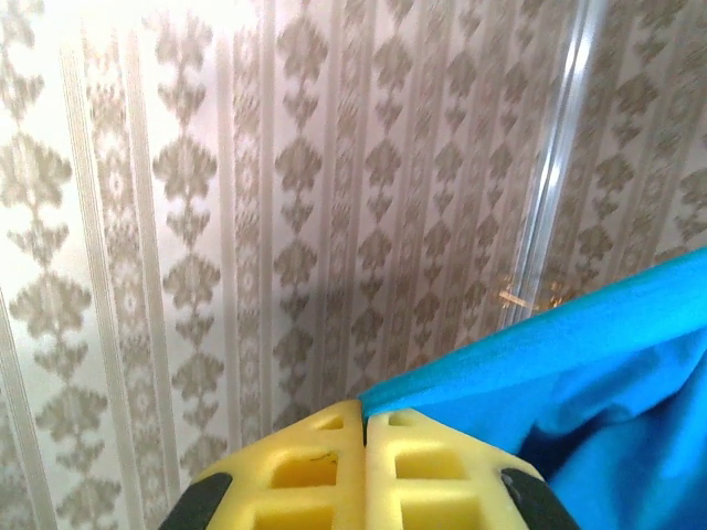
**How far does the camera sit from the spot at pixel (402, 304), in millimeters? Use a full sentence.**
The spot at pixel (402, 304) is at a depth of 761mm.

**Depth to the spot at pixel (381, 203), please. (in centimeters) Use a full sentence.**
From where the picture was taken, the spot at pixel (381, 203) is about 65.3cm away.

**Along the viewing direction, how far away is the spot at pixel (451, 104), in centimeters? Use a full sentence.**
The distance between the lens and the spot at pixel (451, 104) is 67.2cm.

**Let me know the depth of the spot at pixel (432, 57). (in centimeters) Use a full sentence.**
The distance from the camera to the spot at pixel (432, 57) is 61.8cm.

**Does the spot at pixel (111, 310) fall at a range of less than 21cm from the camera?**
No

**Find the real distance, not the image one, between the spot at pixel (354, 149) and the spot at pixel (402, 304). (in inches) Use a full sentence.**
The distance from the spot at pixel (354, 149) to the spot at pixel (402, 304) is 11.7in.

